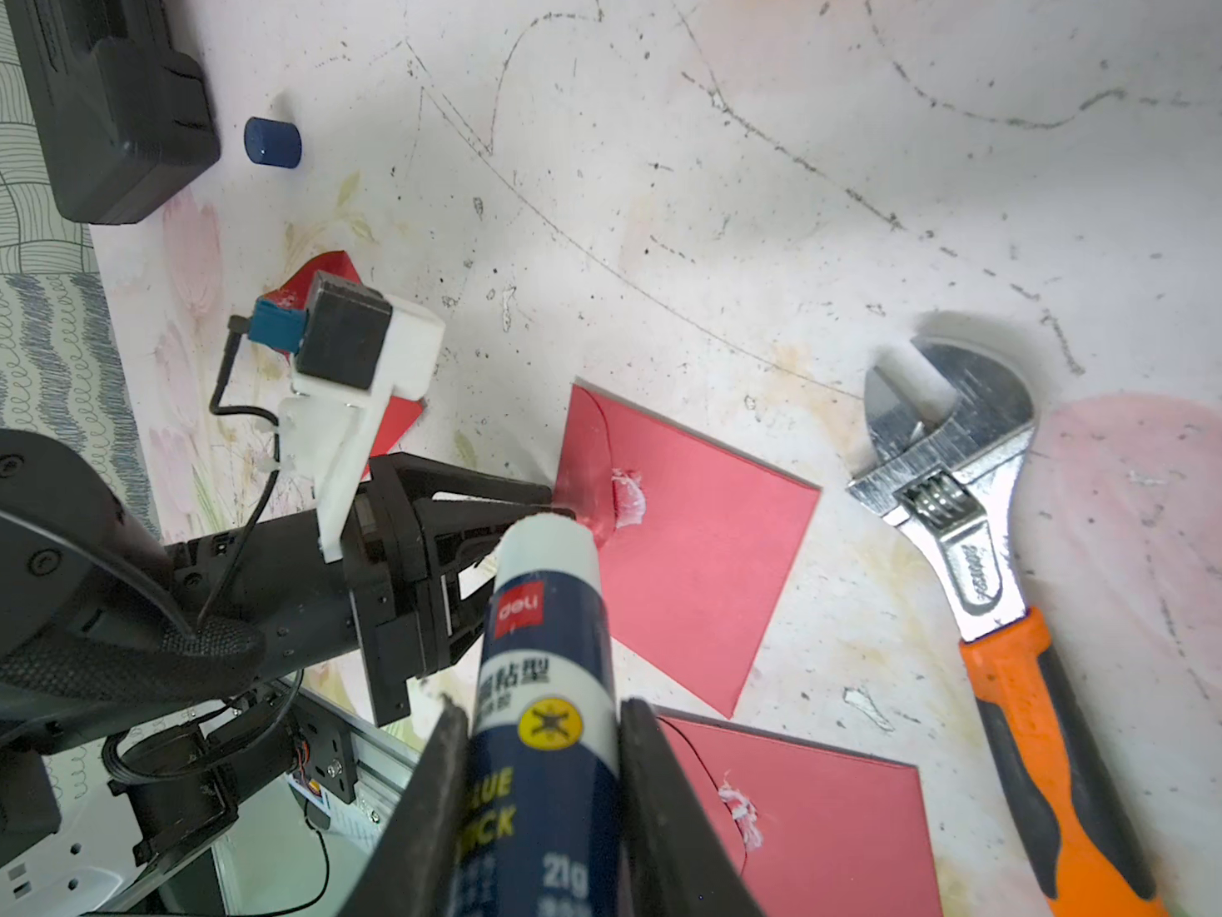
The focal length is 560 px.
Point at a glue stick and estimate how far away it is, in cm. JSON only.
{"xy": [540, 820], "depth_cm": 7.0}
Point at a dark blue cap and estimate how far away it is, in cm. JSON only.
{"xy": [269, 137], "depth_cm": 34.0}
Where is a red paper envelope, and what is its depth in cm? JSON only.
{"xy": [696, 567], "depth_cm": 24.1}
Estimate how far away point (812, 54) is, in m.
0.180
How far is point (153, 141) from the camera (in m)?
0.378
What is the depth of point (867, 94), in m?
0.174
